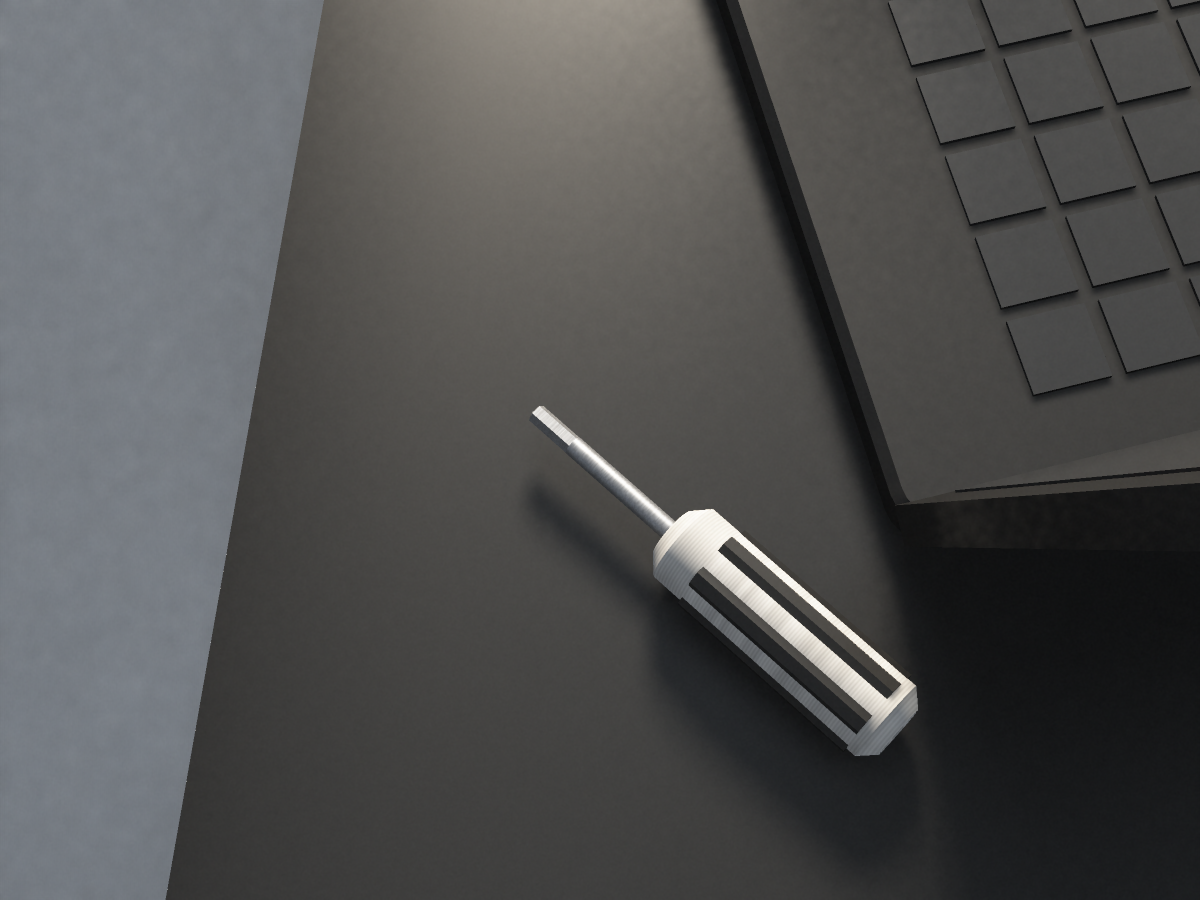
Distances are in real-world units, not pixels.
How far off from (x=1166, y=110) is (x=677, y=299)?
0.351 feet

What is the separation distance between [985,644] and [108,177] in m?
0.184

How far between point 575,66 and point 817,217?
0.216 ft

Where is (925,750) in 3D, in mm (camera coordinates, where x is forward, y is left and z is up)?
(346, -60, -56)

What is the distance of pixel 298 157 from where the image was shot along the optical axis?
0.391 metres

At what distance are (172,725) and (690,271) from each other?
137mm

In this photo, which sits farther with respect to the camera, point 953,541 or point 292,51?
point 292,51

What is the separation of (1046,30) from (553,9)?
4.11 inches

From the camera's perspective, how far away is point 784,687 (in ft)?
1.114

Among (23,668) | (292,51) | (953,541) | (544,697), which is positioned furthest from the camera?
(292,51)

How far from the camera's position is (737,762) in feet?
1.133

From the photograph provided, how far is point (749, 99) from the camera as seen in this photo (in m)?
0.394

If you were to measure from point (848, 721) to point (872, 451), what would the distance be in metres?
0.056

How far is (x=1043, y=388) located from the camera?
358 mm

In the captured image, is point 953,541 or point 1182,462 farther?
point 953,541

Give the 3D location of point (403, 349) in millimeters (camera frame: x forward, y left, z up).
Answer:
(375, 40, 20)

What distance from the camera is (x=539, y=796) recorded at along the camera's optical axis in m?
0.343

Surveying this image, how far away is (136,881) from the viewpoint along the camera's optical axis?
31.5 cm

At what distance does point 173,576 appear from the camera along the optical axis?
32.1 centimetres

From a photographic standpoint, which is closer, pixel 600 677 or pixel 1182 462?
pixel 1182 462

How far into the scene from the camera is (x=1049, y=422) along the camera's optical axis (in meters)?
0.357

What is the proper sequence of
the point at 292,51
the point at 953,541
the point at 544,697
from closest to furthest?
the point at 953,541, the point at 544,697, the point at 292,51

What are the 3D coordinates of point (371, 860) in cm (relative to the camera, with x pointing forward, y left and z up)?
(33.9, 4.1, -7.5)
